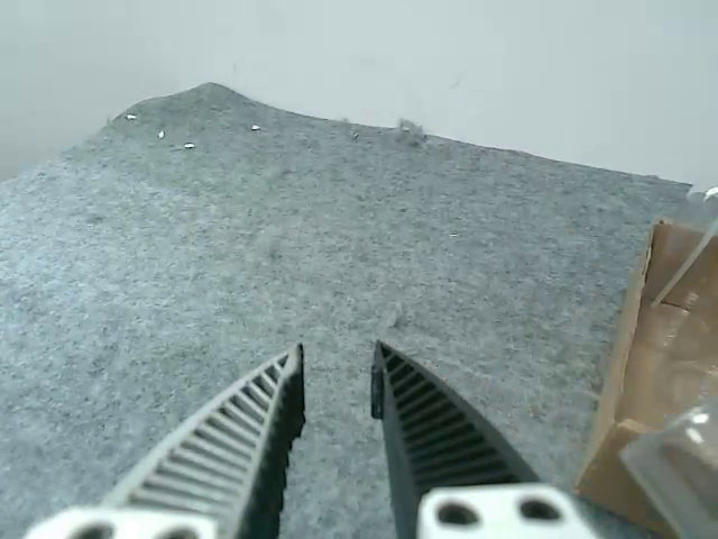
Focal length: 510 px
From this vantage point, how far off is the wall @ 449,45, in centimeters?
45.4 centimeters

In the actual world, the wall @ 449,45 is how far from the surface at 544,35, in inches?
3.2 inches

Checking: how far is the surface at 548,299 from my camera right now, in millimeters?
307 millimeters

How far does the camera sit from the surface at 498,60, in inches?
17.4 inches

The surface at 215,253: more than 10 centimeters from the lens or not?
yes

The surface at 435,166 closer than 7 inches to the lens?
no

